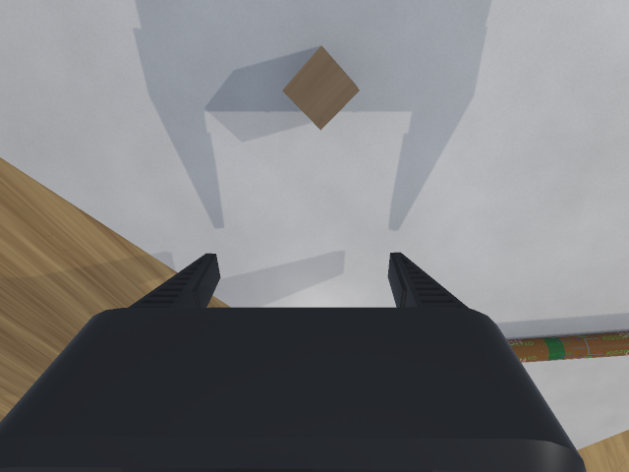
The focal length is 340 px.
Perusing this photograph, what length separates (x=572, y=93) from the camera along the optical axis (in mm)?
131

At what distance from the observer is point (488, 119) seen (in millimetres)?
136

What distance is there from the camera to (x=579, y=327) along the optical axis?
0.190m

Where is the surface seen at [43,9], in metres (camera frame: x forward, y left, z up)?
(0.123, 0.098, 0.082)

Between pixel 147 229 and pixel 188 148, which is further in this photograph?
pixel 147 229

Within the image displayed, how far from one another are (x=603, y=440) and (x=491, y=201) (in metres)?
0.227

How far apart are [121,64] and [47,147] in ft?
0.174

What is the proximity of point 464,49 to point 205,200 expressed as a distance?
0.404 feet

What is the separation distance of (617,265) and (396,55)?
15.3cm

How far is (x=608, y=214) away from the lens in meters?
0.155

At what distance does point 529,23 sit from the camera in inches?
4.71

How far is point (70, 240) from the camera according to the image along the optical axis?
0.173 metres

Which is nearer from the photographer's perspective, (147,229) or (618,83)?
(618,83)

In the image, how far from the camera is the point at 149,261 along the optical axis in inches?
7.01

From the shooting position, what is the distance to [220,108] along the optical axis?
13.8 cm

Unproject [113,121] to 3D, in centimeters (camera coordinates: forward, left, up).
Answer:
(14.2, 8.4, 4.8)
